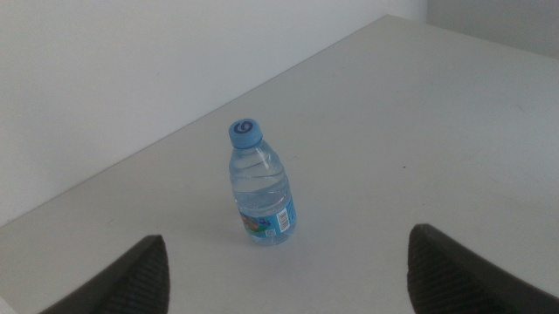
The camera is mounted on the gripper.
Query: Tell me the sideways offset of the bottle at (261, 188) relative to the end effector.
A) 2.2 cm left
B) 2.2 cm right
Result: A
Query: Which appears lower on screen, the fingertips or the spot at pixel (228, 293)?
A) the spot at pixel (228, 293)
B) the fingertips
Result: A
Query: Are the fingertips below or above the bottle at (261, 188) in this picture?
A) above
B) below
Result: B
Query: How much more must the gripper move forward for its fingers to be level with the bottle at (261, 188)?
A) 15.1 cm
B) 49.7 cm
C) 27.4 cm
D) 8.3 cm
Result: C
